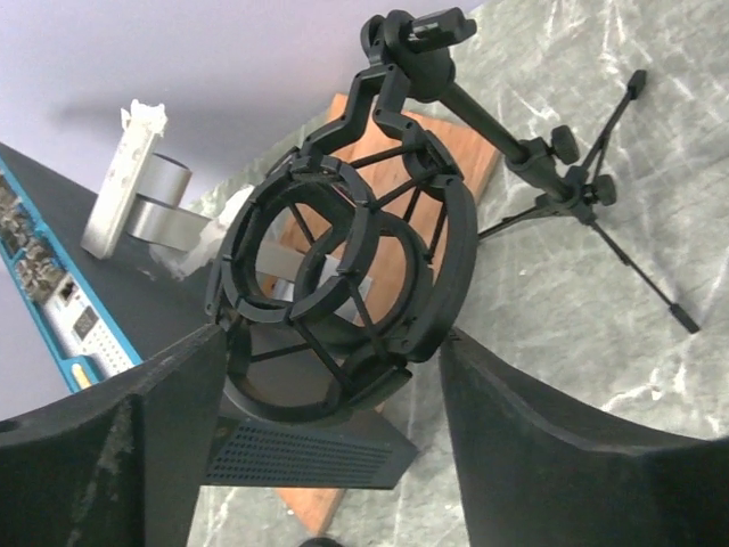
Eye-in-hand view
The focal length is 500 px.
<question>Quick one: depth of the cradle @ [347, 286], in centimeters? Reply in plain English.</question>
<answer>The range from the camera to the cradle @ [347, 286] is 13.8cm.</answer>
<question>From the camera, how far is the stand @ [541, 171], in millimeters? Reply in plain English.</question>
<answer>Seen from the camera, the stand @ [541, 171] lies at a depth of 280mm.</answer>
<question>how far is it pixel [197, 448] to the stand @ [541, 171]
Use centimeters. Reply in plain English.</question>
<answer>Measured point to point, pixel [197, 448] and the stand @ [541, 171] are 23.6cm apart.</answer>
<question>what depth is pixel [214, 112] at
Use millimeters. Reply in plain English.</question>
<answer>Along the camera's viewing axis, pixel [214, 112] is 580mm out.</answer>
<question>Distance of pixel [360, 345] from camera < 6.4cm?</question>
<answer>no</answer>
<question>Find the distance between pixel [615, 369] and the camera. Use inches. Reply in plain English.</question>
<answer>Pixel [615, 369] is at a depth of 14.9in.</answer>
